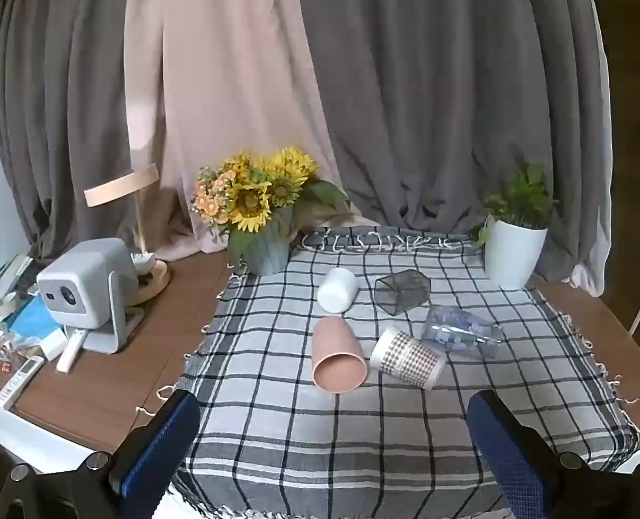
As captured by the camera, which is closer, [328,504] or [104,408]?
[328,504]

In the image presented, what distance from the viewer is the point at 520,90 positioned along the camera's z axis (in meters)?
0.546

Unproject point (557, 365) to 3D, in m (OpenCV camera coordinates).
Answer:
(0.403, 0.168, 0.422)

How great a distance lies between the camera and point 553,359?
0.436 m

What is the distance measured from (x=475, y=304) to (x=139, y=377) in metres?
0.644

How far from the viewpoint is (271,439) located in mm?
362

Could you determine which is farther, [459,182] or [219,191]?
[459,182]

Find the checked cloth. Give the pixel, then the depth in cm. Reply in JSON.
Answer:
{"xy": [389, 443], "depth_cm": 34.7}

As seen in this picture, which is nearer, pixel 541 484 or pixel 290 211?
pixel 541 484

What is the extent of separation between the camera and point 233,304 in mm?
639

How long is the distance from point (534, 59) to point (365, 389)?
2.469 ft

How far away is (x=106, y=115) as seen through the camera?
2.234ft

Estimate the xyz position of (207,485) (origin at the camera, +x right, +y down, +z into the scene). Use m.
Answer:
(-0.151, 0.285, 0.327)

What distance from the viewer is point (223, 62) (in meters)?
0.633

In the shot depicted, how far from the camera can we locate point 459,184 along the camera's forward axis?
2.317 feet

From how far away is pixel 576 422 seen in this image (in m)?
0.317

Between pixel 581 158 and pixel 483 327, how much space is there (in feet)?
1.551

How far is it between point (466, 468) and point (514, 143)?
67.0 cm
